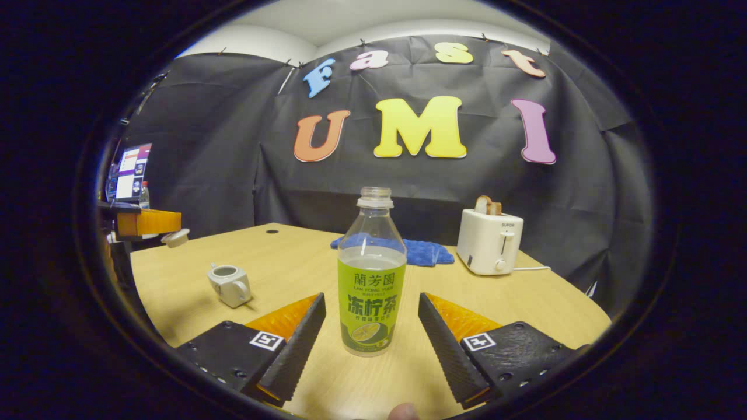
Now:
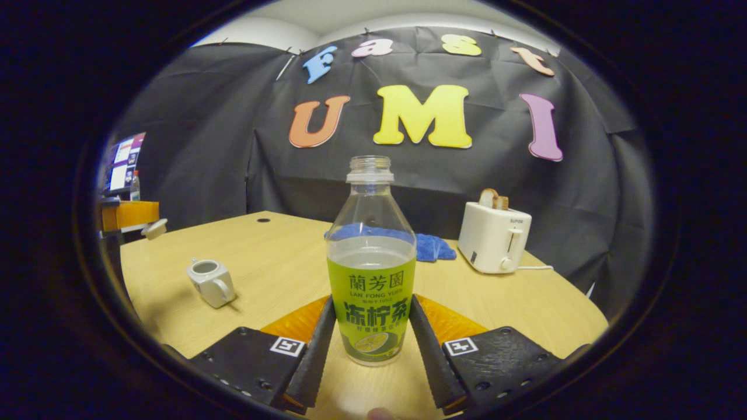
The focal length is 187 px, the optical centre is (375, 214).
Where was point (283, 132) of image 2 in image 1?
[288, 146]
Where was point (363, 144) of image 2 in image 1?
[365, 157]
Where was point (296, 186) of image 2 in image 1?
[302, 198]
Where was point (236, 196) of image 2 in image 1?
[244, 208]
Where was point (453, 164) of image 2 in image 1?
[449, 173]
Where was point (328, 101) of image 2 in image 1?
[329, 116]
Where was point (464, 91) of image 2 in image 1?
[458, 101]
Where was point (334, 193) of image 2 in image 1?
[338, 205]
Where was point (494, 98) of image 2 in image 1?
[487, 106]
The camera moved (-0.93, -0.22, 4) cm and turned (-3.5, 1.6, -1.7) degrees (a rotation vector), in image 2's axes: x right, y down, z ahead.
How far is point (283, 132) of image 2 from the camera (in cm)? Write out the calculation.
Match in image 1: (288, 146)
Lens distortion: too large to triangulate
Depth by eye ~ 81.3 cm
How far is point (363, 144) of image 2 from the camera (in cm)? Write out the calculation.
Match in image 1: (365, 157)
Lens distortion: too large to triangulate
Depth by eye ~ 66.5 cm
